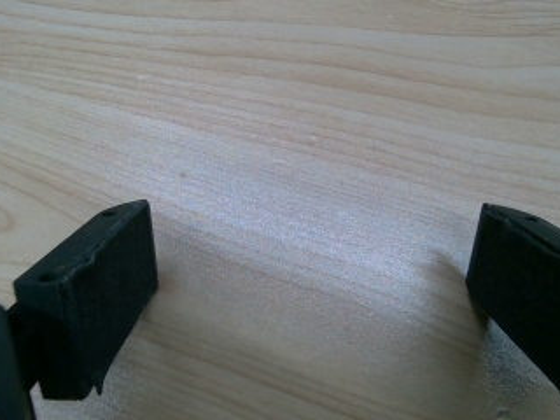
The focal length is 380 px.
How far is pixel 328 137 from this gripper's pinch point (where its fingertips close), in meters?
0.032

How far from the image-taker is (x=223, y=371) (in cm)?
9.1

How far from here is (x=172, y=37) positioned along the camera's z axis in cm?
14.2

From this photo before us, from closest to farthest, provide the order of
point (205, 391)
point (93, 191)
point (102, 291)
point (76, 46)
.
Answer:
point (102, 291) < point (205, 391) < point (93, 191) < point (76, 46)

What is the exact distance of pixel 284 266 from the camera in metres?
0.102

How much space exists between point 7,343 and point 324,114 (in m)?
0.103

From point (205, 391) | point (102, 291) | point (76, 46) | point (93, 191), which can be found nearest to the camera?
point (102, 291)

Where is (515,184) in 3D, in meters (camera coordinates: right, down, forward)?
(0.071, -0.008, 0.114)

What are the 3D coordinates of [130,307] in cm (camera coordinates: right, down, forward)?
(-3.1, 2.0, 7.7)

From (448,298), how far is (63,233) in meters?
0.106

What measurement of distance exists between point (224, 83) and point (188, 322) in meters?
0.081

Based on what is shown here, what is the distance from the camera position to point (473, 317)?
0.096m

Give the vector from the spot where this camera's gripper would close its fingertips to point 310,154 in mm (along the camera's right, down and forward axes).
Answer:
(1, -24, 6)

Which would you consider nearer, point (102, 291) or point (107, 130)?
point (102, 291)

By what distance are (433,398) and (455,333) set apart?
0.055 feet

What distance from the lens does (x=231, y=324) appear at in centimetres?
9.5

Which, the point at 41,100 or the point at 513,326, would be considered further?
the point at 41,100

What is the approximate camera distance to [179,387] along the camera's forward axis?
0.292 ft

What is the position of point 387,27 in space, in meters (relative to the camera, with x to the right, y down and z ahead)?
(0.041, -0.070, 0.145)

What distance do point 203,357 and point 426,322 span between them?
5.6 cm

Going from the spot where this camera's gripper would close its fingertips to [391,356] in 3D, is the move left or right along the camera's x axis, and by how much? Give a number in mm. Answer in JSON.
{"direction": "right", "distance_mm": 18}

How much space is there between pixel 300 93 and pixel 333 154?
0.089ft

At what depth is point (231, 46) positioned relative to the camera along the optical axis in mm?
140

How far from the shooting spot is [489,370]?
0.091m

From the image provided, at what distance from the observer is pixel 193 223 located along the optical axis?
108 mm

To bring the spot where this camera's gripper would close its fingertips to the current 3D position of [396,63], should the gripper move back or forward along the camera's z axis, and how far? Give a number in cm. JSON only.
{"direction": "forward", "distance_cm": 2.3}
